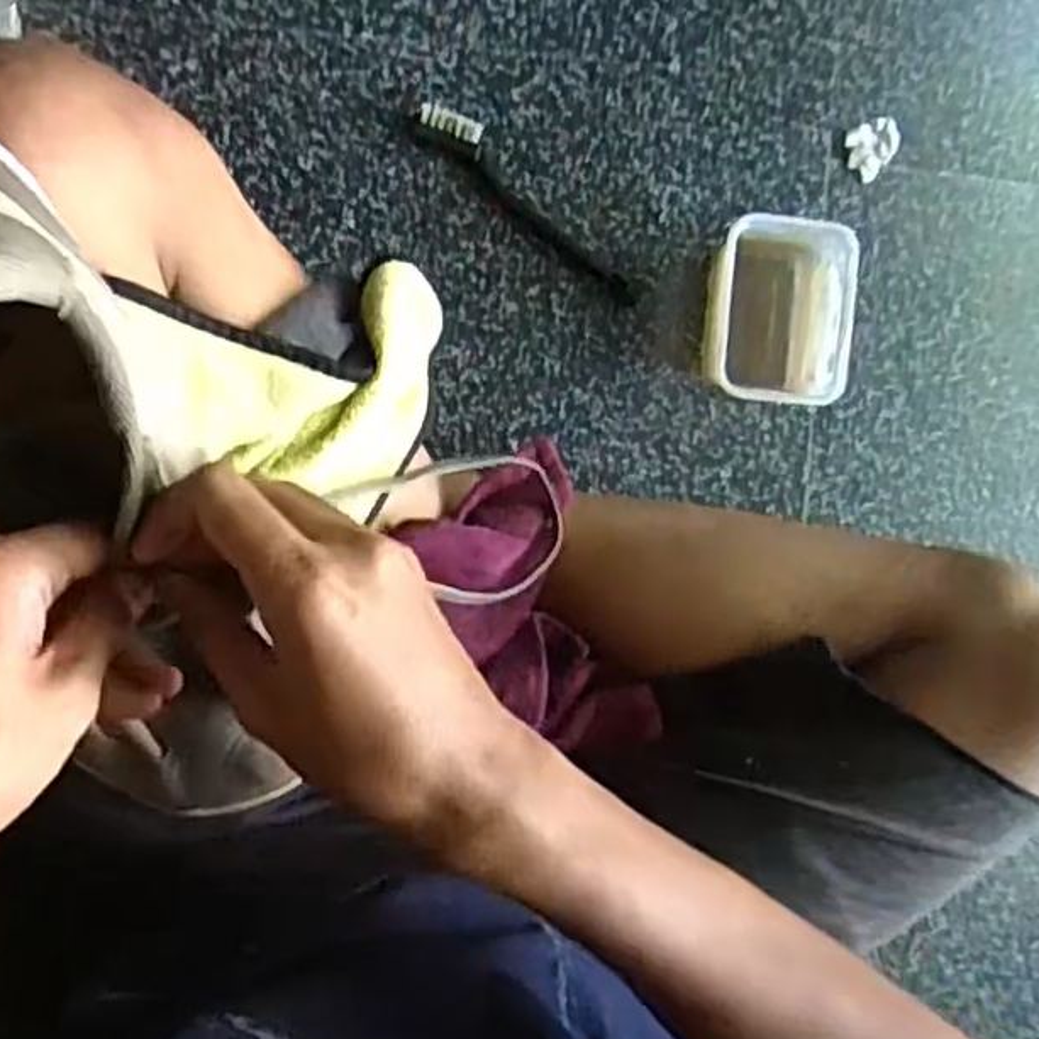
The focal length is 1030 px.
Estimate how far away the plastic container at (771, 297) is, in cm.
63.8
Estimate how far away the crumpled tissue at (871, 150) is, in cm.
82.3
